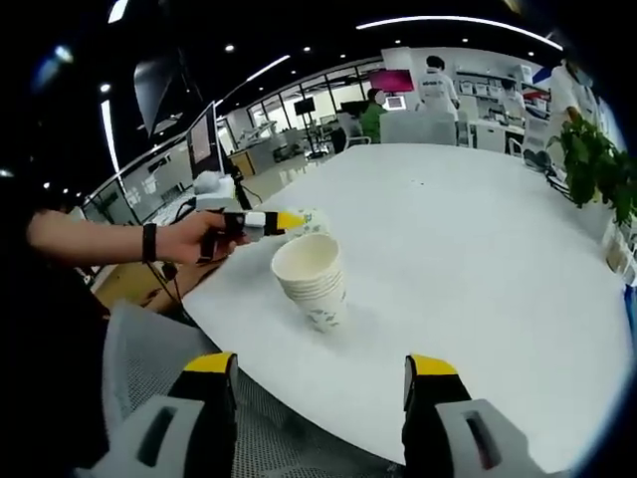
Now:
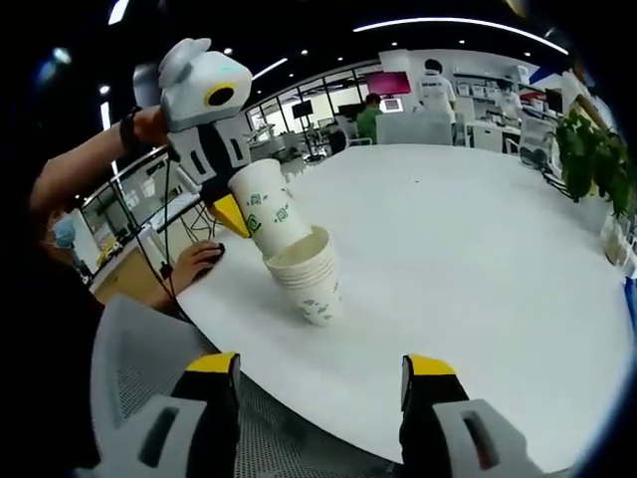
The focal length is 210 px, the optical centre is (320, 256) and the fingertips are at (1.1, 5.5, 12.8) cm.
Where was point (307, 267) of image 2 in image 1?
[315, 280]
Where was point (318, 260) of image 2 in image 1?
[327, 273]
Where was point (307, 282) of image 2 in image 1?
[315, 294]
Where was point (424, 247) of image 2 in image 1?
[428, 252]
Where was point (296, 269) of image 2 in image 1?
[304, 281]
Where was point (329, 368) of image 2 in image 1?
[336, 375]
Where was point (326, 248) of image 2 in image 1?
[335, 261]
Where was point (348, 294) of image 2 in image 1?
[354, 298]
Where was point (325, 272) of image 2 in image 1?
[333, 284]
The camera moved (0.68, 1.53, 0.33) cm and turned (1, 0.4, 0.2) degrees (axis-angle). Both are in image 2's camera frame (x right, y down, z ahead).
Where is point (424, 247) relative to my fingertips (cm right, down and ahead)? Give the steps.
Match in image 1: (428, 252)
Lens distortion: small
Without the rotation = (428, 252) rotated by (-1, -0.4, -0.2) degrees = (426, 255)
Disparity in y = 255 - 247 = 8 px, too small to triangulate
Depth by eye ≈ 32.2 cm
Right of the camera ≈ 17.6 cm
Down from the camera ≈ -1.5 cm
Offset = (right, down, depth) - fingertips = (17.6, -1.5, 32.2) - (1.1, 5.5, 12.8) = (16.5, -7.0, 19.4) cm
Between the fingers? no
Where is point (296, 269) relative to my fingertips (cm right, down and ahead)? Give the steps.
Match in image 1: (304, 281)
Lens distortion: small
Without the rotation = (304, 281) rotated by (-1, -0.4, -0.2) degrees = (303, 285)
Disparity in y = 285 - 269 = 16 px
Pixels from centre = 285 - 256 = 29 px
Depth = (focal length × move down - pixels from centre × move ahead) / disparity = (210 × 1.53 - 29 × 0.33) / 16 = (321.3 - 9.57) / 16 = 311.73 / 16 = 19.5 cm
Right of the camera = (x - centre x) × depth / focal length = (296 - 320) × 19.5 / 210 = -2.2 cm
Down from the camera = (y - centre y) × depth / focal length = (269 - 256) × 19.5 / 210 = 1.2 cm
Offset = (right, down, depth) - fingertips = (-2.2, 1.2, 19.5) - (1.1, 5.5, 12.8) = (-3.3, -4.3, 6.7) cm
Between the fingers? no
